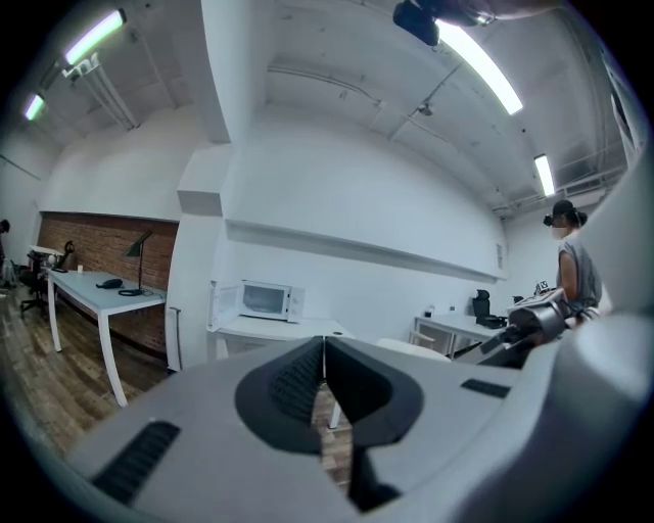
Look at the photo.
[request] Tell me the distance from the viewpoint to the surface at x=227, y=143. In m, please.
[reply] ~0.98 metres
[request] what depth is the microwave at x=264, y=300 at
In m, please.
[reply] ~1.06 metres
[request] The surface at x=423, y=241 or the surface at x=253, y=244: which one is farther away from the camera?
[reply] The surface at x=423, y=241
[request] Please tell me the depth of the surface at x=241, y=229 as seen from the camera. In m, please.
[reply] ~1.28 metres
